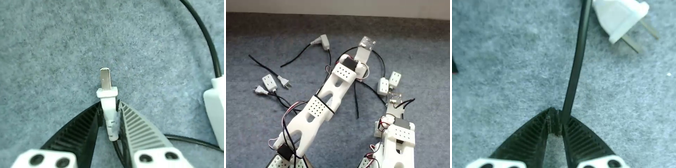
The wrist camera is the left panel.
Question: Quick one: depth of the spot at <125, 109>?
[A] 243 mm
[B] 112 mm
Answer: [B] 112 mm

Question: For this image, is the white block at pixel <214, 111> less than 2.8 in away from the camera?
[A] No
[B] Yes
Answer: [A] No

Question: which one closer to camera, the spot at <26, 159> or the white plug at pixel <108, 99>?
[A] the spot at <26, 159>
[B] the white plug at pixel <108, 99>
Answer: [A] the spot at <26, 159>

